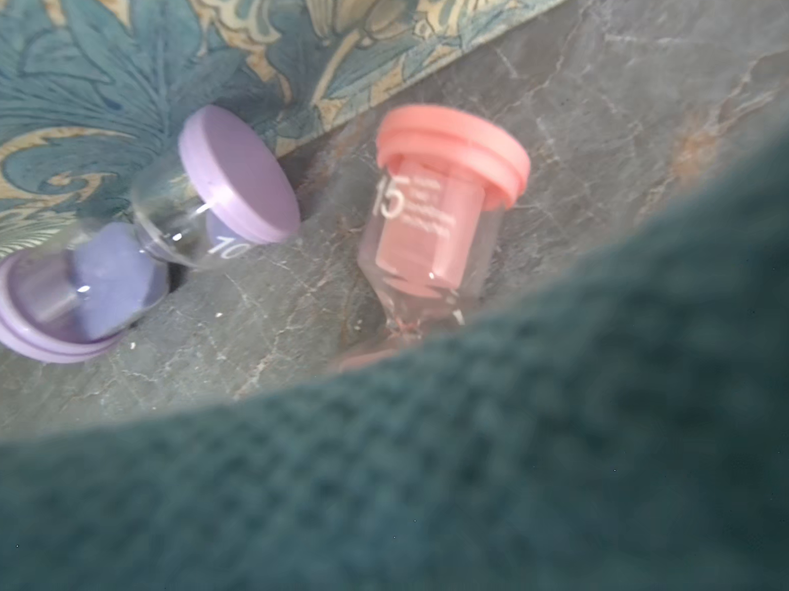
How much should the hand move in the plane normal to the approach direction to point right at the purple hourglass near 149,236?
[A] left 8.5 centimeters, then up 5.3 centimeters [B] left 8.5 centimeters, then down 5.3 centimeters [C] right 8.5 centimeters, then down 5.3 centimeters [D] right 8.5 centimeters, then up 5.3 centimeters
A

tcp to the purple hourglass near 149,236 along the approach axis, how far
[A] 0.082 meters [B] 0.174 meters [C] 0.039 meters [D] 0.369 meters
C

